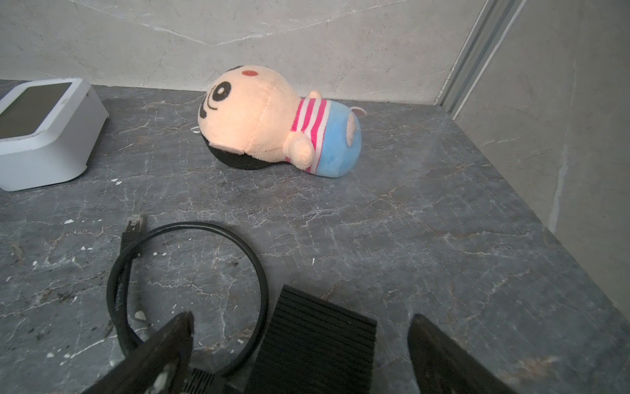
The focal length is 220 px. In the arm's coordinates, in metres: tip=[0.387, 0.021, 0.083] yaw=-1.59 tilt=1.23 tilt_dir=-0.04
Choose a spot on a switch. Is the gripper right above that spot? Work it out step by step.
Switch: pixel (317, 343)
Going straight down, the gripper lands at: (293, 349)
Offset right in the image ≈ 0.014 m
Offset up in the image ≈ 0.003 m
Image right, in the arm's axes = (cos(yaw), sin(yaw)) = (cos(-1.59), sin(-1.59)) = (-0.019, -1.000)
Image up, in the arm's axes = (-sin(yaw), cos(yaw)) = (1.000, -0.019)
Move = offset right * image right + offset up * image up = 0.014 * (-0.019, -1.000) + 0.003 * (1.000, -0.019) = (0.003, -0.014) m
Goal = tip + move = (0.387, 0.021) + (0.003, -0.014) = (0.390, 0.007) m
Length of the move = sqrt(0.003^2 + (-0.014)^2) = 0.014 m
Lined up (within 0.02 m)? 0.014 < 0.02, so yes
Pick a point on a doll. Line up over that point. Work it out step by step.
Doll: pixel (260, 115)
Going straight down, the gripper lands at: (293, 349)
Offset right in the image ≈ -0.036 m
Offset up in the image ≈ 0.159 m
Image right, in the arm's axes = (cos(yaw), sin(yaw)) = (cos(-1.59), sin(-1.59)) = (-0.019, -1.000)
Image up, in the arm's axes = (-sin(yaw), cos(yaw)) = (1.000, -0.019)
Move = offset right * image right + offset up * image up = -0.036 * (-0.019, -1.000) + 0.159 * (1.000, -0.019) = (0.160, 0.033) m
Goal = tip + move = (0.387, 0.021) + (0.160, 0.033) = (0.547, 0.054) m
Length of the move = sqrt(0.160^2 + 0.033^2) = 0.163 m
Lined up before the move (within 0.02 m)? 0.163 >= 0.02, so no
